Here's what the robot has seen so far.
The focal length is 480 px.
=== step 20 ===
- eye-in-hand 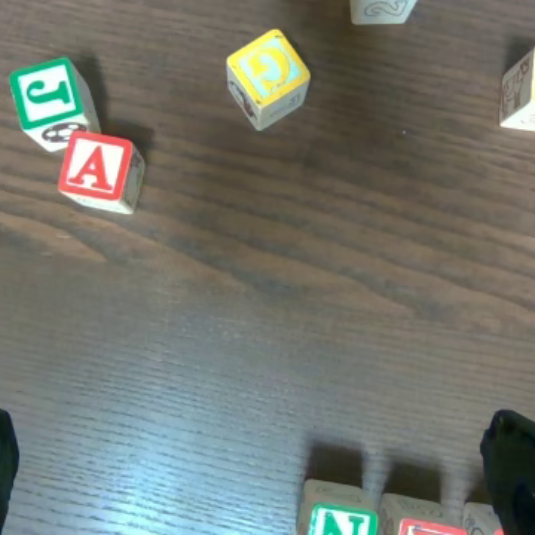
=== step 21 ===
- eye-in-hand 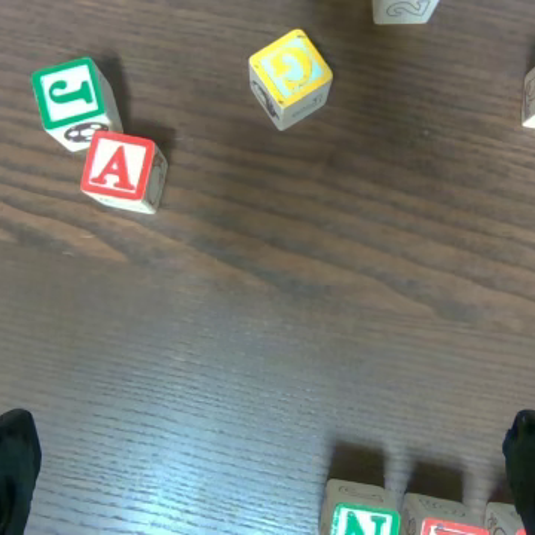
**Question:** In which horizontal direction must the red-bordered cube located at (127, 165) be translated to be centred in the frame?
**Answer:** right

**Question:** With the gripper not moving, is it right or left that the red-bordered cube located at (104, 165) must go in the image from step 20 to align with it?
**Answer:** right

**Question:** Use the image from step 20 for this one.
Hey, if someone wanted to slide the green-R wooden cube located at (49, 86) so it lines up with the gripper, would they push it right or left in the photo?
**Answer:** right

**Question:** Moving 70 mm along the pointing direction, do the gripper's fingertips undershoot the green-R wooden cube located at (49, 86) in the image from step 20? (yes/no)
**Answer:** yes

